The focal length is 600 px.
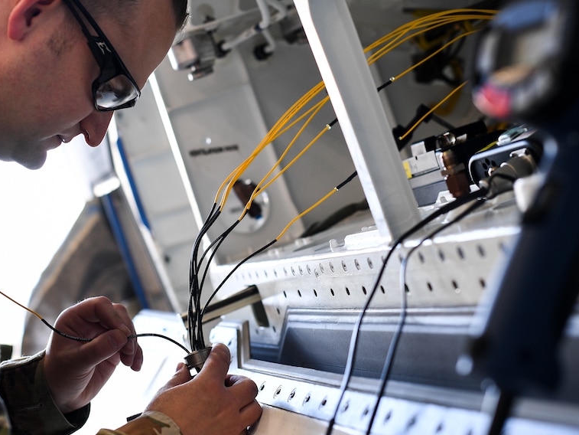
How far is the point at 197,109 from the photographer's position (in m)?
2.21

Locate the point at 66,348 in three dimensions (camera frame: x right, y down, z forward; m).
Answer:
(-0.47, 0.28, 1.27)

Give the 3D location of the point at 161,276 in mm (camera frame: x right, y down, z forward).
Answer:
(-547, 251, 2557)

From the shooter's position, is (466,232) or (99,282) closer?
(466,232)

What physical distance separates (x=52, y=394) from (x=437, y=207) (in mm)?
885

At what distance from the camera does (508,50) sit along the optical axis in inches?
18.5

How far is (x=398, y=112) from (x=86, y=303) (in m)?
1.62

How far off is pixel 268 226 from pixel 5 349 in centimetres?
102

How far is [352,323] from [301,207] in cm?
126

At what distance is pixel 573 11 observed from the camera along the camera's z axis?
0.43 meters

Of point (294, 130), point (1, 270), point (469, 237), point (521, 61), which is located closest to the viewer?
point (521, 61)

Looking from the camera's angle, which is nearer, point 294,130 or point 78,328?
point 78,328

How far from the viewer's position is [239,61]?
227cm

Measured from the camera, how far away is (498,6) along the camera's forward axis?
203 centimetres

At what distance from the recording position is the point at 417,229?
0.89 m

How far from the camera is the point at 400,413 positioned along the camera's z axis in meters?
0.80

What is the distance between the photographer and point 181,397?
0.96 meters

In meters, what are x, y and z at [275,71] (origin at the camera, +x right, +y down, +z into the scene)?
(-0.05, -0.57, 2.34)

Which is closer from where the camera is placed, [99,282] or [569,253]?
[569,253]

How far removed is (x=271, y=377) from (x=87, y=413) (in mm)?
467

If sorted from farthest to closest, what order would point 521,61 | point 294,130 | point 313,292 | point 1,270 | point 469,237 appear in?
point 1,270 > point 294,130 > point 313,292 > point 469,237 > point 521,61

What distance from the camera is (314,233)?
214 cm

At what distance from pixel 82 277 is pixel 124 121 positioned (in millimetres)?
1290
